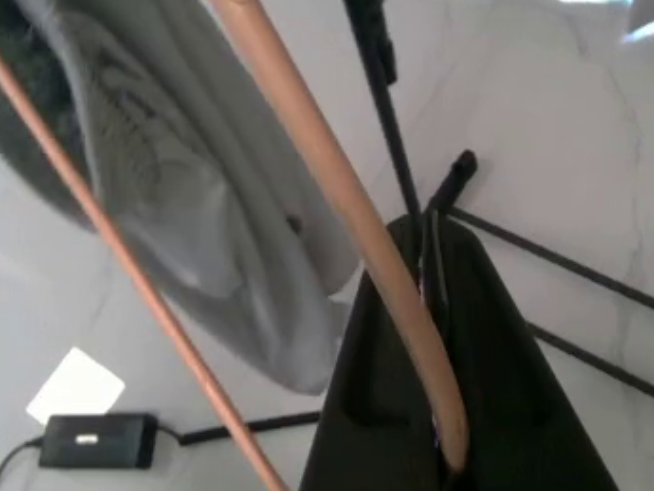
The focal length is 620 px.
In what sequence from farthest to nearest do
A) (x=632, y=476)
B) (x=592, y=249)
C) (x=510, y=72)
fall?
(x=510, y=72), (x=592, y=249), (x=632, y=476)

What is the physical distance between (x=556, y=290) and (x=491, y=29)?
65.5cm

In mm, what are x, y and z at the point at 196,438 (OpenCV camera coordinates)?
(-242, 363, 1163)

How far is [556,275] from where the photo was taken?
112.7 cm

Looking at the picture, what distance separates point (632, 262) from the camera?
3.614ft

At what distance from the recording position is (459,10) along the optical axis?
145.0cm

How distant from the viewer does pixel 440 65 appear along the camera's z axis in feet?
4.589

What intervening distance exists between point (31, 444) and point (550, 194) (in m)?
1.140

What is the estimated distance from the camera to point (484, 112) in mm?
1318

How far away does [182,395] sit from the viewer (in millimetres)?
1215

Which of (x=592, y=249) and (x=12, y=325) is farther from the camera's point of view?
(x=12, y=325)

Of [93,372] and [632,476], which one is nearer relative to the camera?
[632,476]

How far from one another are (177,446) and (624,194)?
98.6 cm

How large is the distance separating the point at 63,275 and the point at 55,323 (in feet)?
0.364

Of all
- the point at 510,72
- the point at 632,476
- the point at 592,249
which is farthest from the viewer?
the point at 510,72

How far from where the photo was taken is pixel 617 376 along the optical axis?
40.14 inches

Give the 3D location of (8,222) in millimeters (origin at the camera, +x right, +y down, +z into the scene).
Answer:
(-747, -53, 1498)

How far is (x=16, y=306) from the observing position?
4.558 feet

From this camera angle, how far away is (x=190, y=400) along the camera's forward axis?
1205mm

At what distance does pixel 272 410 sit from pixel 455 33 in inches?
37.08

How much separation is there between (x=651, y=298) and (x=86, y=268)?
1.160m

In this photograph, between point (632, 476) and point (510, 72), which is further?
point (510, 72)

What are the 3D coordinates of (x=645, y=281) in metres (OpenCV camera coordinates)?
(0.583, 0.066, 1.080)
